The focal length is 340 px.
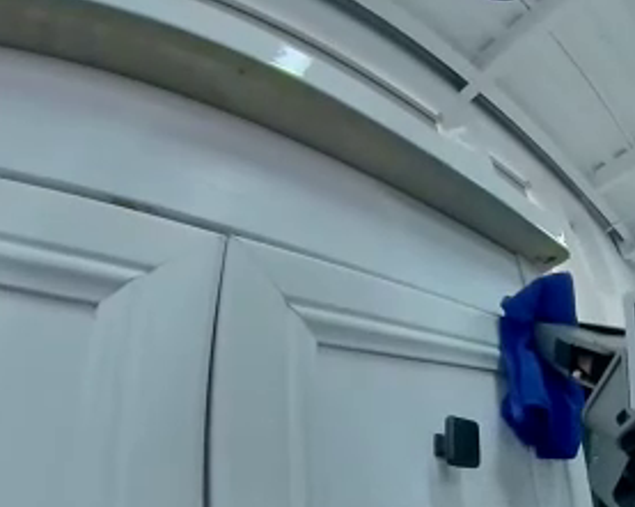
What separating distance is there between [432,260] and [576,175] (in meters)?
3.377

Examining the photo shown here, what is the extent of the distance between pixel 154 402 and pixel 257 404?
4.4cm

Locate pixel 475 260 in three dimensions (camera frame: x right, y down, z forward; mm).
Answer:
(142, 2, 296)

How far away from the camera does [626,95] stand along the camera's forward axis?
2074mm

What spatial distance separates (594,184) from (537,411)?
3.653m

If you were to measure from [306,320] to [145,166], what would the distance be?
0.393ft

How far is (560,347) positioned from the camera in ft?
0.647

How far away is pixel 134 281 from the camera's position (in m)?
0.156

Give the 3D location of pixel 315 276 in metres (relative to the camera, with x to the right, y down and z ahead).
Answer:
(-0.001, 0.013, 0.198)

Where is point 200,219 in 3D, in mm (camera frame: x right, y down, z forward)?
(-61, -19, 190)

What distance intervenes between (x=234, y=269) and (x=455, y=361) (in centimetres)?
15.5

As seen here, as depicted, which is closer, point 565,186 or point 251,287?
point 251,287

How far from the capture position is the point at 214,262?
178 mm

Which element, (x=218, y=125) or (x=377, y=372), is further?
(x=218, y=125)

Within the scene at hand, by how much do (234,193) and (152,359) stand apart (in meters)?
0.104

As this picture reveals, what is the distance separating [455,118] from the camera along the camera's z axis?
217.1 centimetres

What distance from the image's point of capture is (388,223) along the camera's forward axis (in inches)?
10.24

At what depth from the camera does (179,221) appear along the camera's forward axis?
18.4cm

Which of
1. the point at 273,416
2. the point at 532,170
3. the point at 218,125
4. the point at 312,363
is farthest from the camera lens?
the point at 532,170

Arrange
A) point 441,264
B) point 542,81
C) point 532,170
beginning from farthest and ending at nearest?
point 532,170 > point 542,81 > point 441,264

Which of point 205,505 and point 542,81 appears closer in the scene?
point 205,505

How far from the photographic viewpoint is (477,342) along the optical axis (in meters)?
0.233

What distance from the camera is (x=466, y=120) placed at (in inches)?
88.15
